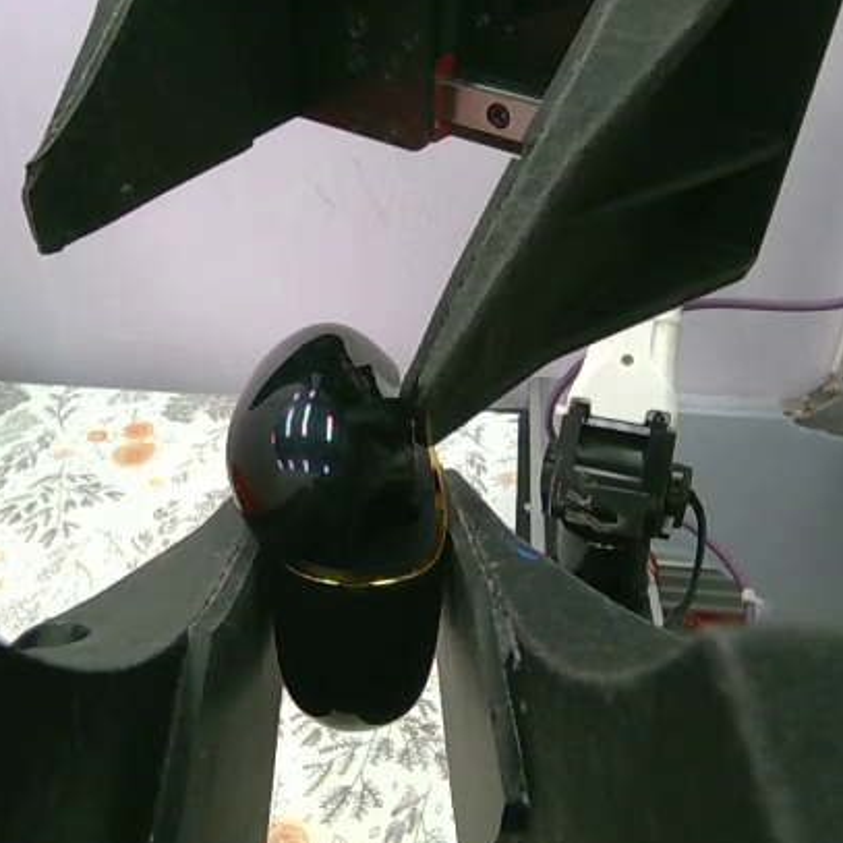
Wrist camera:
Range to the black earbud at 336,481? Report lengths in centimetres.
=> 10.2 centimetres.
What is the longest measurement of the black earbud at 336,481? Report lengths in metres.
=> 0.058 metres.
